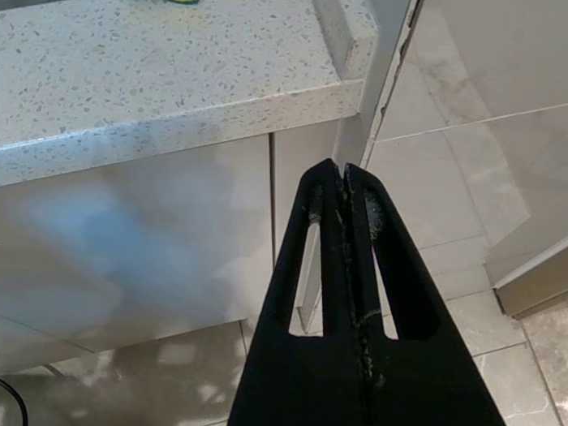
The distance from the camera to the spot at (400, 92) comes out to 298 millimeters.
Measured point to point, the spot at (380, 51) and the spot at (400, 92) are 27 millimeters apart.
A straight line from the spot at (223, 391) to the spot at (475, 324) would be 508 millimeters long.
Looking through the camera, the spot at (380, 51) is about 284 millimeters away.
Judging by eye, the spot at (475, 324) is 1033 millimeters from the camera.
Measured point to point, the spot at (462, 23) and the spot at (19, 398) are 1029 millimeters apart.
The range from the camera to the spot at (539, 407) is 1017 millimeters.
